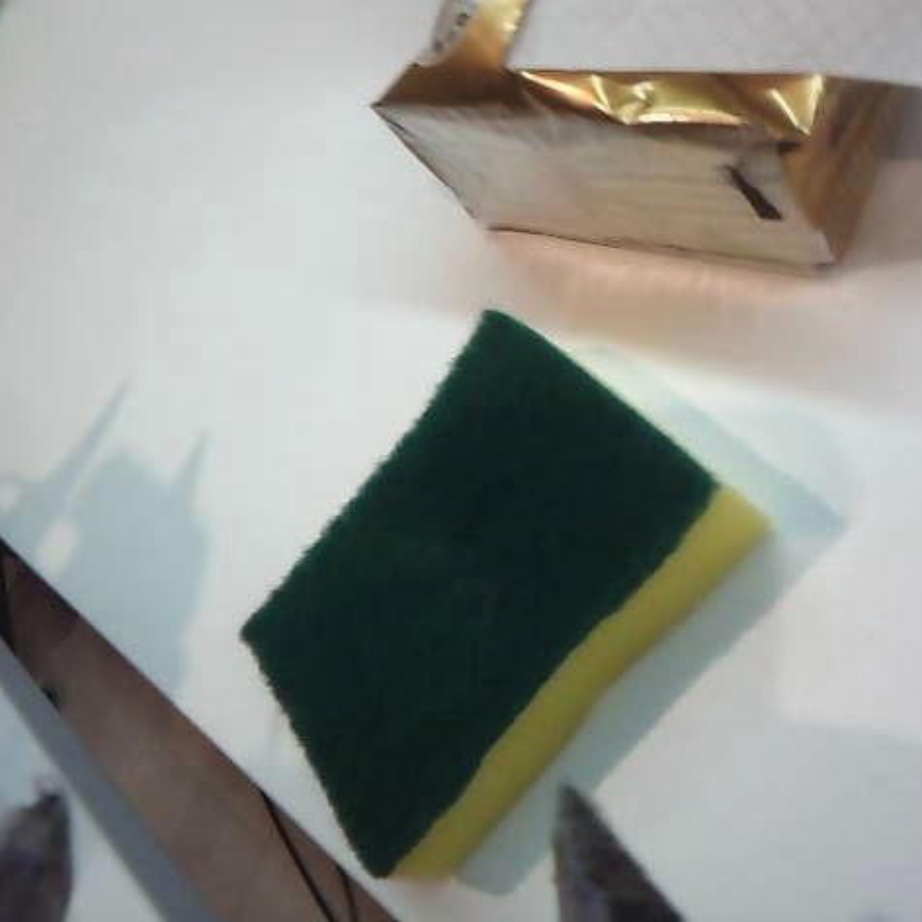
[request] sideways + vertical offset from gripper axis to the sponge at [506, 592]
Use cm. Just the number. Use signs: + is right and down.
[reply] (2.8, 3.3)
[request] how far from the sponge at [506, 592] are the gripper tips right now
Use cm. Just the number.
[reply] 8.5
